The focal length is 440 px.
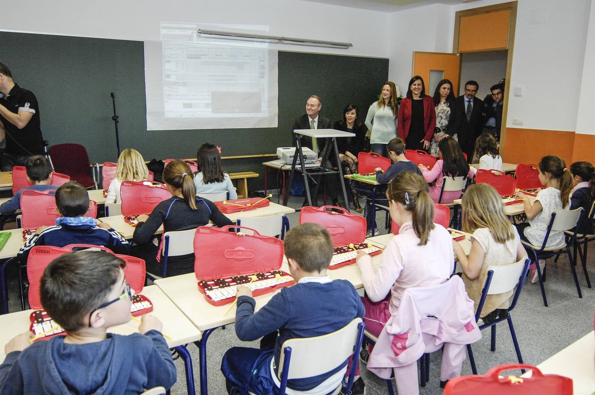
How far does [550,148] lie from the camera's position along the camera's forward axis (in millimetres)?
6000

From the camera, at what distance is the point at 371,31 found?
7.59 metres

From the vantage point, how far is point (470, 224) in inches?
97.0

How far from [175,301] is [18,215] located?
215 centimetres

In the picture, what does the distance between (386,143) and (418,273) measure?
451 centimetres

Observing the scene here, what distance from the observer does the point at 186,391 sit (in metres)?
2.29

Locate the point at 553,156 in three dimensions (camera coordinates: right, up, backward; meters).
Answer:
(1.98, 0.31, -3.43)

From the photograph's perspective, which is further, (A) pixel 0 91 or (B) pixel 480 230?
(A) pixel 0 91

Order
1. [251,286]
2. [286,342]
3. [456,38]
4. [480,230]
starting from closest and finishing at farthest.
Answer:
[286,342] < [251,286] < [480,230] < [456,38]

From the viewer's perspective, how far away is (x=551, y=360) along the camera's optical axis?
1.42 metres

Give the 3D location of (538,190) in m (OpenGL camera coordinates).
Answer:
(2.28, 0.07, -4.22)

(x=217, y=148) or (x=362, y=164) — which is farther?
(x=362, y=164)

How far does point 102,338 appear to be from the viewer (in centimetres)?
117

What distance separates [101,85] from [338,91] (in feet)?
11.9

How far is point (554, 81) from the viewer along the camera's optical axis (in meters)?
5.88

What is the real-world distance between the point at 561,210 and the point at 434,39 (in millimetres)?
4626

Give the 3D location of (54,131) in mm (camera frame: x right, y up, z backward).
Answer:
(-2938, 805, -5383)

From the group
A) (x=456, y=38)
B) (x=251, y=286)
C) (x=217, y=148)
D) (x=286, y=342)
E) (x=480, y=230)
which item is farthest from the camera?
(x=456, y=38)

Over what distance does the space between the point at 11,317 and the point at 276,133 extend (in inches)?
220

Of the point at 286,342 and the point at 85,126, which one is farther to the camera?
the point at 85,126

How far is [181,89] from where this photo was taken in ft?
20.1

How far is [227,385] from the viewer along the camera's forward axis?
5.82ft

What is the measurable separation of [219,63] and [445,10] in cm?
373
